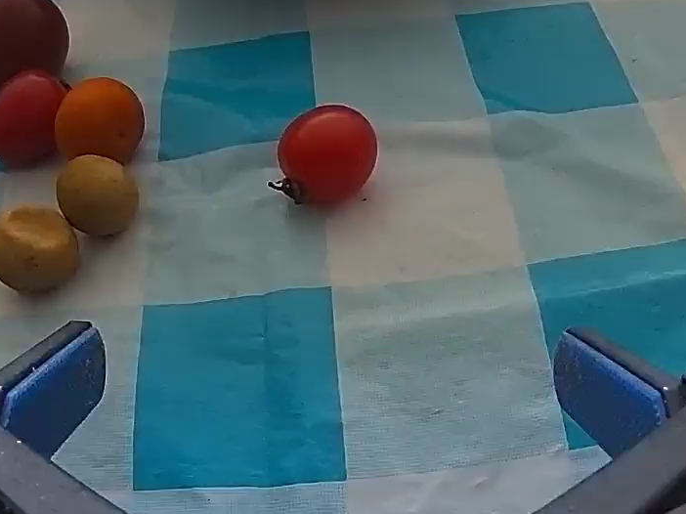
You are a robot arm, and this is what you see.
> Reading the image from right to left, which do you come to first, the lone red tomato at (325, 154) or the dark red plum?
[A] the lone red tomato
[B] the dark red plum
A
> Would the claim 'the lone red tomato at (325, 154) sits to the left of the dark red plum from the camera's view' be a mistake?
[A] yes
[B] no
A
